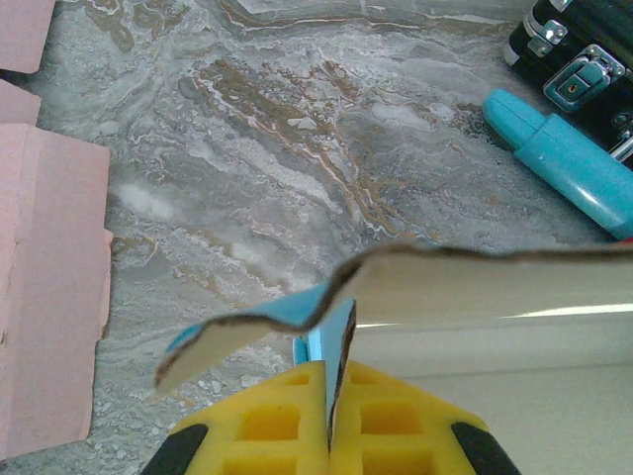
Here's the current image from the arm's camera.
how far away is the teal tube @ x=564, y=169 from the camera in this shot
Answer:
around 0.228 metres
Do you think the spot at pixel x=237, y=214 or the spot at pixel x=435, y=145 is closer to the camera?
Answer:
the spot at pixel x=237, y=214
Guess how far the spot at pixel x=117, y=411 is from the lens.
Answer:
around 0.161 metres
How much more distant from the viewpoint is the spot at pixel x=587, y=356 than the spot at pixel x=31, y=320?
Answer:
around 0.050 metres
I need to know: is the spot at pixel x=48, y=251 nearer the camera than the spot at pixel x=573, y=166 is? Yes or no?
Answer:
yes
